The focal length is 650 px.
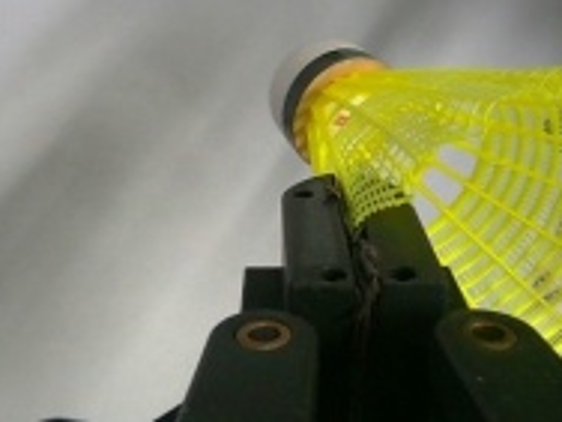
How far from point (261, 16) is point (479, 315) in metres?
0.216

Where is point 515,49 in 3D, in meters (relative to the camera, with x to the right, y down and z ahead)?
(0.121, -0.083, 0.334)

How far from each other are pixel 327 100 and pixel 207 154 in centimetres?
11.4

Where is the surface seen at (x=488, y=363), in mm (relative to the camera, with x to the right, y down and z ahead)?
(22, 16, 70)

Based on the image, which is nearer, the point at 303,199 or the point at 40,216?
the point at 303,199

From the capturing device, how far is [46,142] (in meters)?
0.222

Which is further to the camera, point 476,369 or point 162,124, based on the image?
point 162,124

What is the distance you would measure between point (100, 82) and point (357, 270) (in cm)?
17.2

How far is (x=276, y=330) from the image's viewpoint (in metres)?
0.077

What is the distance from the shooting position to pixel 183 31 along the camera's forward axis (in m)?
0.254

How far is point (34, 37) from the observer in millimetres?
228

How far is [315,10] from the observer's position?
0.283 m

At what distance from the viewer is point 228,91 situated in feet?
0.842

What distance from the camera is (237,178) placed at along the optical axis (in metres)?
0.251

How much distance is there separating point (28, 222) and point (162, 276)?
0.161 ft

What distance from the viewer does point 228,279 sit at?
24.1 cm

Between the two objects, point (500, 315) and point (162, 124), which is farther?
point (162, 124)
